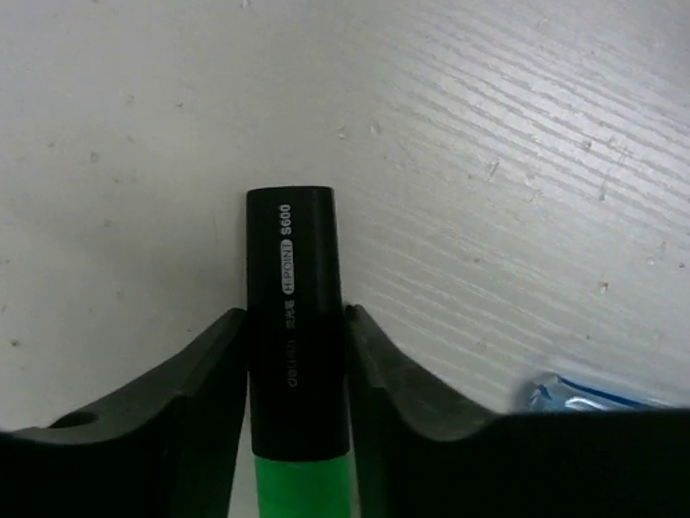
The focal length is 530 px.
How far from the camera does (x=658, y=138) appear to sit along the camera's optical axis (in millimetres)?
144

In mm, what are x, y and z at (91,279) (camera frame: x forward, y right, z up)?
(152, -75, -6)

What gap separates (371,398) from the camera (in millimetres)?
86

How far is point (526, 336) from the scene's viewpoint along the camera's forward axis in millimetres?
151

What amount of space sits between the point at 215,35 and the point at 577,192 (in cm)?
10.8

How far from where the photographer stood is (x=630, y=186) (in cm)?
14.6

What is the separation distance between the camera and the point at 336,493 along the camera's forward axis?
137mm

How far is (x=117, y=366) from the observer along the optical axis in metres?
0.155

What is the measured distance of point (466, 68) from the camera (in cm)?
14.3

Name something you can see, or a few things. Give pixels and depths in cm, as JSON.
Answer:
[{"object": "highlighter", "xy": [294, 268], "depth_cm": 13.5}]

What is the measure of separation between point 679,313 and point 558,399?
1.60 inches

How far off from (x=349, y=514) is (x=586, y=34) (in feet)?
0.485

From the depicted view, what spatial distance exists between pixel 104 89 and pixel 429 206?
3.85 inches

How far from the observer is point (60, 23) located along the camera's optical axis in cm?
14.3

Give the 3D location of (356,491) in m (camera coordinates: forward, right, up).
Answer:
(0.086, 0.002, -0.037)
